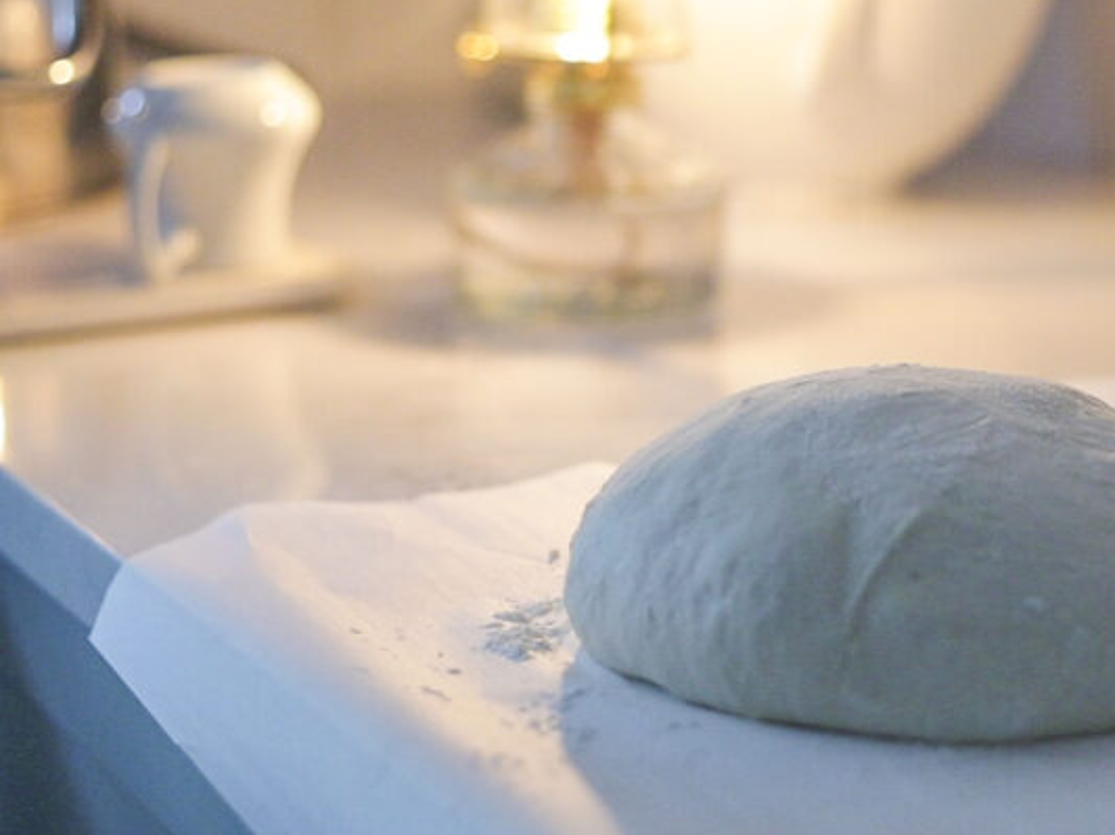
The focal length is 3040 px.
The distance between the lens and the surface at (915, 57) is 170 cm.
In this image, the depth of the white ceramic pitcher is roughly 154 cm.
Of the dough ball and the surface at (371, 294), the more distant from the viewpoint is the surface at (371, 294).
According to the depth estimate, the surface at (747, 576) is 95 cm from the camera.
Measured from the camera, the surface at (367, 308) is 157 cm away.
